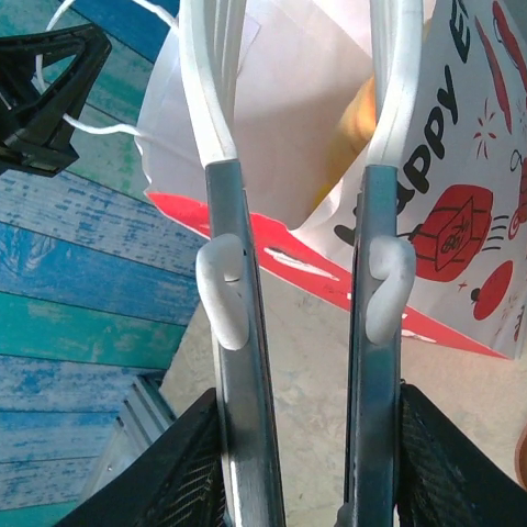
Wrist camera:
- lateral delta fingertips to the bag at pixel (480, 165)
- My estimate is 0.090 meters right.
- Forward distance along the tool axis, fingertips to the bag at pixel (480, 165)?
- 0.158 meters ahead.
